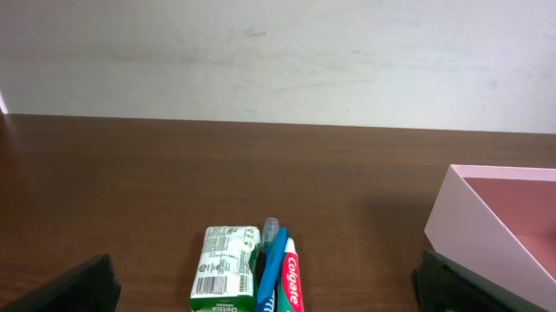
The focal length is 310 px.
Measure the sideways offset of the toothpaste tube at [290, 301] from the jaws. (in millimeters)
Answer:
18 millimeters to the right
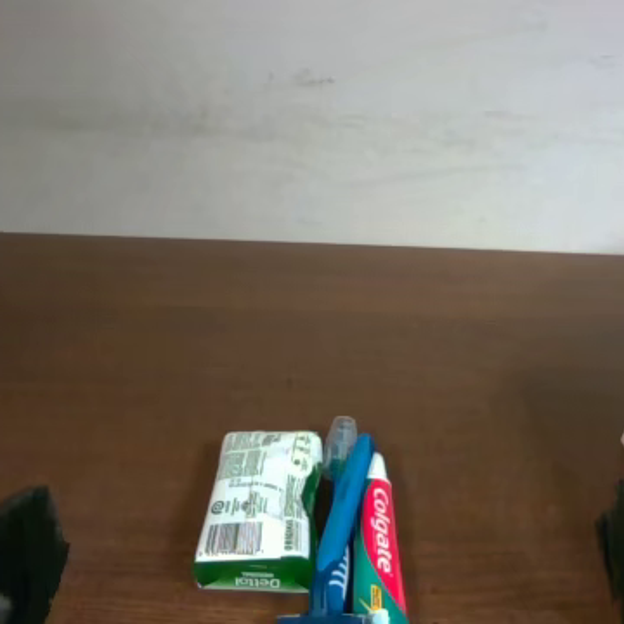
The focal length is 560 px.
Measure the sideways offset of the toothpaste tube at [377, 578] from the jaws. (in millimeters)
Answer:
17 millimeters to the right
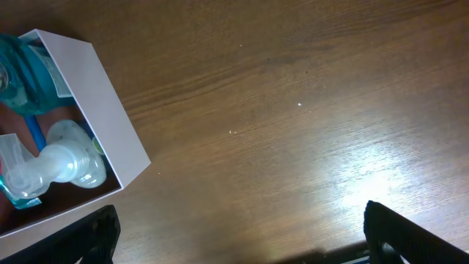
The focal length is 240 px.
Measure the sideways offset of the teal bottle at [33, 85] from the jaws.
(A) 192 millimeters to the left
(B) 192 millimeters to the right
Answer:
A
